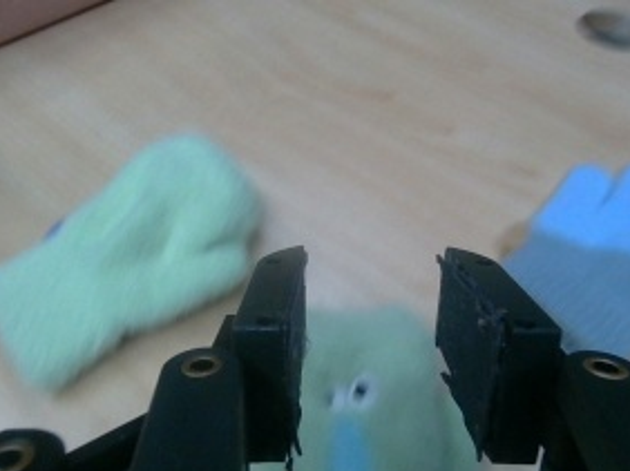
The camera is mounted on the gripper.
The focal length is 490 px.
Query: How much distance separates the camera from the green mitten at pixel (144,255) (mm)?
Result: Maybe 185 millimetres.
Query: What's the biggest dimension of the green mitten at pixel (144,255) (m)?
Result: It's 0.106 metres long.
